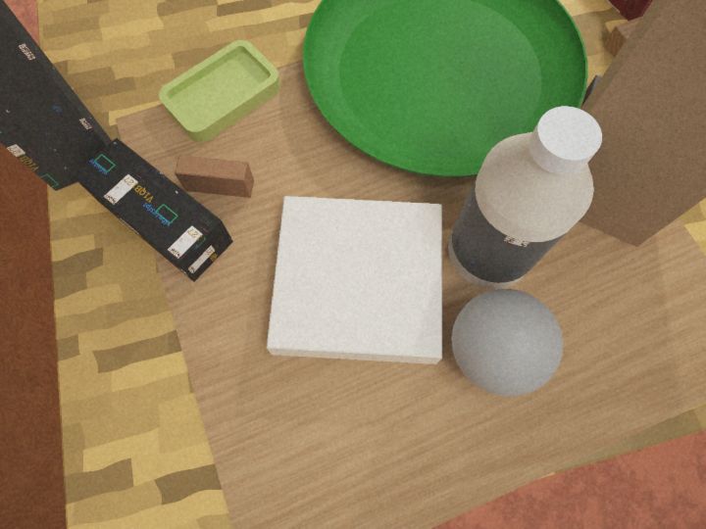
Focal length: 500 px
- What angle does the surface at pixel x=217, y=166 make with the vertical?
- about 90°
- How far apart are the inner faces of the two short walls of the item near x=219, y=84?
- about 7.7 centimeters
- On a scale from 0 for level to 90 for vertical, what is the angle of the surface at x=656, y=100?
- about 90°
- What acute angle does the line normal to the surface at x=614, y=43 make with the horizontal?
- about 0°
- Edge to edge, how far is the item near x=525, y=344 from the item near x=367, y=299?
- about 0.6 centimeters
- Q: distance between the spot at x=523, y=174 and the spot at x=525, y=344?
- about 9.5 centimeters
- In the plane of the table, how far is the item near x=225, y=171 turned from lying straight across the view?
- about 7°
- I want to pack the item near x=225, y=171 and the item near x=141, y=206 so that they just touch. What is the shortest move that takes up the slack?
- about 0.8 centimeters
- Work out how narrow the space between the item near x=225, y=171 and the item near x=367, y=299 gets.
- about 3.2 centimeters
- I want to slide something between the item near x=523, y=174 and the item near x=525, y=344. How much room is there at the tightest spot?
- about 1.2 centimeters
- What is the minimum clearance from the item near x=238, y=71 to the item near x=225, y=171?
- about 3.0 centimeters
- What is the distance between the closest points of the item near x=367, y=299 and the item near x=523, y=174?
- about 0.9 centimeters
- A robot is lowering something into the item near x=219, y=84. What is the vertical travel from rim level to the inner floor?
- about 0.8 centimeters
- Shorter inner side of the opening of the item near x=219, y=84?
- about 4.3 centimeters
